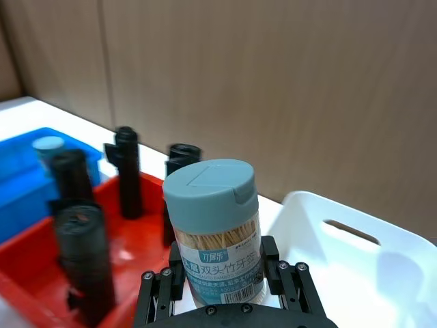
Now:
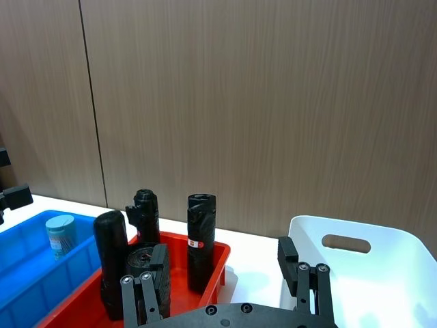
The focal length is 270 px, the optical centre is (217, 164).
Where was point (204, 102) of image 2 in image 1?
[221, 26]
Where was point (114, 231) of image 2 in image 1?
[74, 174]
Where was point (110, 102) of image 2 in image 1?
[117, 12]
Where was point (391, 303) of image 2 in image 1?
[381, 310]
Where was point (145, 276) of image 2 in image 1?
on the gripper
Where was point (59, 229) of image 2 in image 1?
[44, 151]
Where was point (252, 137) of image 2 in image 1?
[272, 82]
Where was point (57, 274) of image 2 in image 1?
[31, 199]
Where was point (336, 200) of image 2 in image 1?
[357, 178]
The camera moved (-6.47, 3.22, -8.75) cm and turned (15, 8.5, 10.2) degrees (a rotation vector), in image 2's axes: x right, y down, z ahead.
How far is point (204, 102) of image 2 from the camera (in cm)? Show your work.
Match in image 1: (221, 26)
Lens distortion: small
With the camera's turn undone = (221, 26) rotated by (-15, -8.5, -10.2) degrees = (165, 109)
Parallax in x = 165 − 204 = -39 px
Pixels from centre = 165 − 217 = -52 px
Depth = (focal length × move right − pixels from centre × move ahead) / parallax = (270 × (-6.47) − (-52) × (-8.75)) / (-39) = (-1746.9 − 455) / (-39) = -2201.9 / (-39) = 56.5 cm
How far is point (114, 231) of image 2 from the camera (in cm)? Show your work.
Match in image 1: (74, 174)
Lens distortion: small
With the camera's turn undone = (74, 174) rotated by (-15, -8.5, -10.2) degrees = (18, 286)
Parallax in x = 18 − 114 = -96 px
Pixels from centre = 18 − 217 = -199 px
Depth = (focal length × move right − pixels from centre × move ahead) / parallax = (270 × (-6.47) − (-199) × (-8.75)) / (-96) = (-1746.9 − 1741.25) / (-96) = -3488.15 / (-96) = 36.3 cm
